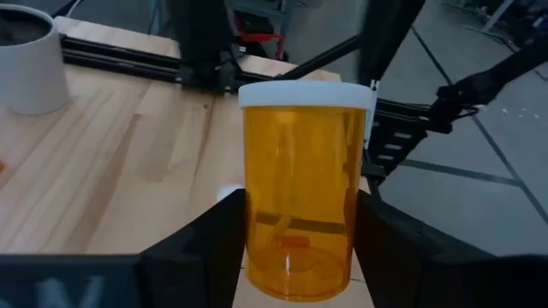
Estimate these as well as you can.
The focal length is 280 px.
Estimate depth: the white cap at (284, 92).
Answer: The camera is 8.1 centimetres from the white cap at (284, 92).
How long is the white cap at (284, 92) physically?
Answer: close to 4.4 centimetres
